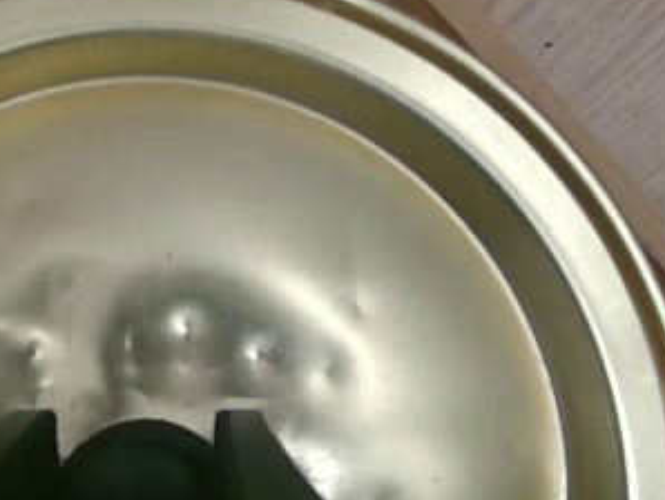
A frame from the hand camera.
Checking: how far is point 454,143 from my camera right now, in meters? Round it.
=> 0.14m.
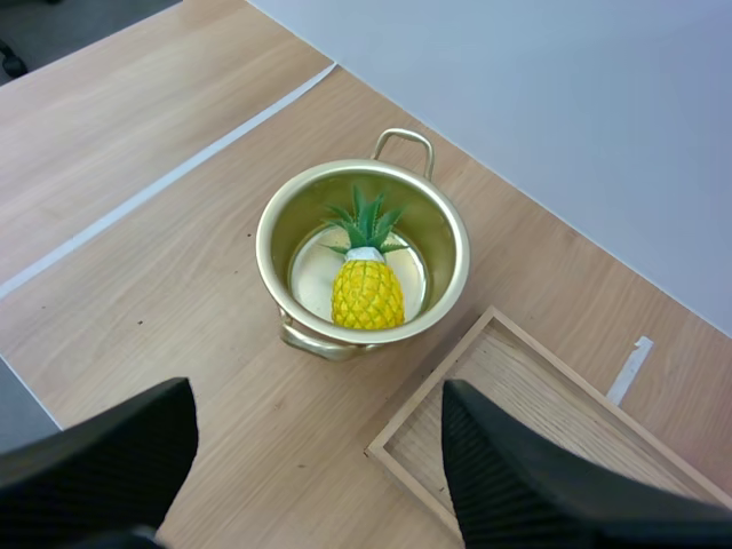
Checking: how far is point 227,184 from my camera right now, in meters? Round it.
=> 0.45m.
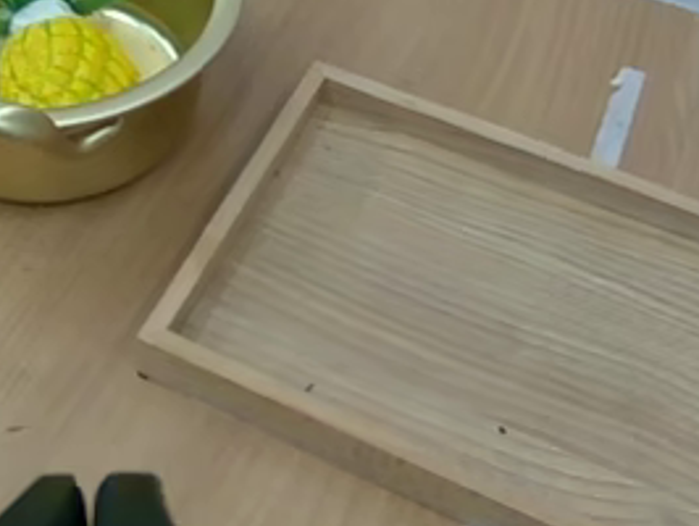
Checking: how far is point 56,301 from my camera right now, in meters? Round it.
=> 0.39m.
